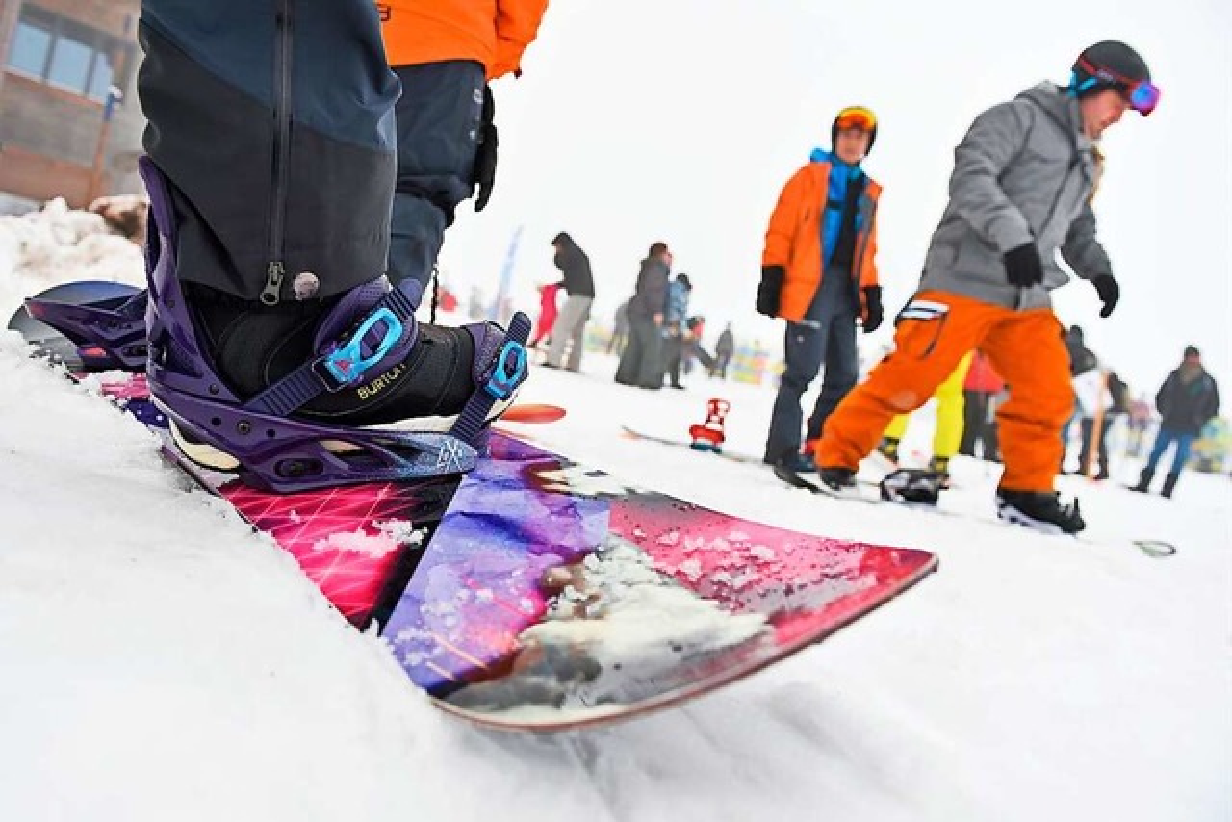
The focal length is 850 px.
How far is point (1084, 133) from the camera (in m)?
2.38
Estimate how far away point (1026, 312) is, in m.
2.32
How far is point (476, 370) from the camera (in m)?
1.17
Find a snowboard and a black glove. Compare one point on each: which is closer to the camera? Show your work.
Snowboard: at (541, 576), depth ≈ 82.5 cm
Black glove: at (486, 151), depth ≈ 178.0 cm
Compare the depths: 82.5 < 178.0
Closer to the camera: snowboard
